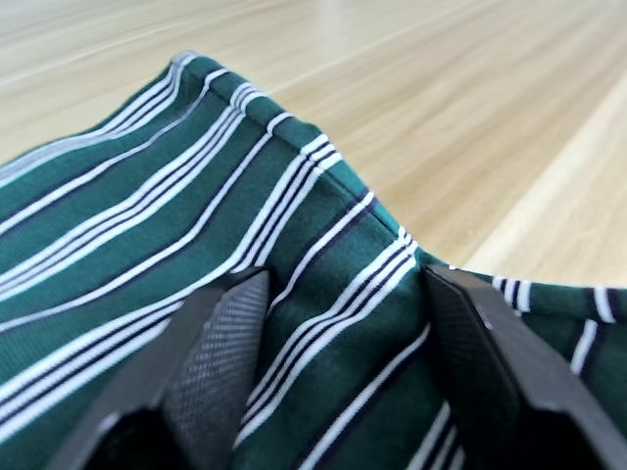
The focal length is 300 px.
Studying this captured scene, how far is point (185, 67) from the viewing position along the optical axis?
0.485ft

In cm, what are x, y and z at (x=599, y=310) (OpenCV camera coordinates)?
(8.1, 1.7, 8.4)

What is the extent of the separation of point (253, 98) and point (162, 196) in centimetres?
5.5

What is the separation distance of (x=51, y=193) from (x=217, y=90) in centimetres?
7.9

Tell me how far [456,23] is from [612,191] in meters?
0.196

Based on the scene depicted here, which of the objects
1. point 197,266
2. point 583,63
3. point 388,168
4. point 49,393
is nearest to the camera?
point 49,393

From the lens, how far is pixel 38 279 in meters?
0.095

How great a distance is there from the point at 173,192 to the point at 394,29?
0.222 m

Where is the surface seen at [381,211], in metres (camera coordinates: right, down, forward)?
(0.022, -0.014, 0.101)

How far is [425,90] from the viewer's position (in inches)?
7.18

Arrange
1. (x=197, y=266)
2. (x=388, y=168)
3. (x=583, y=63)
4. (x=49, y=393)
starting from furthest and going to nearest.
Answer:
(x=583, y=63)
(x=388, y=168)
(x=197, y=266)
(x=49, y=393)

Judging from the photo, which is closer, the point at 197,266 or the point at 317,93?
the point at 197,266

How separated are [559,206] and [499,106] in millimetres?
80

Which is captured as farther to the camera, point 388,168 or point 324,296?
point 388,168

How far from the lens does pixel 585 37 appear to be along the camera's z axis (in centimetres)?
24.3

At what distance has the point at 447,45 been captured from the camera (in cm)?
22.0

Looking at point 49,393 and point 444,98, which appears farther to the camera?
point 444,98

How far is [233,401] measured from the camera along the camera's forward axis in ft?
0.238

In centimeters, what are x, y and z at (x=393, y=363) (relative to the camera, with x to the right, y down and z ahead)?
(2.1, 3.1, 8.2)

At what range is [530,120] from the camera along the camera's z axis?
0.166 m

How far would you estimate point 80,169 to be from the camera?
0.401ft

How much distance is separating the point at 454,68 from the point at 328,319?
201 mm

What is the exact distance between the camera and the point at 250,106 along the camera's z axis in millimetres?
124
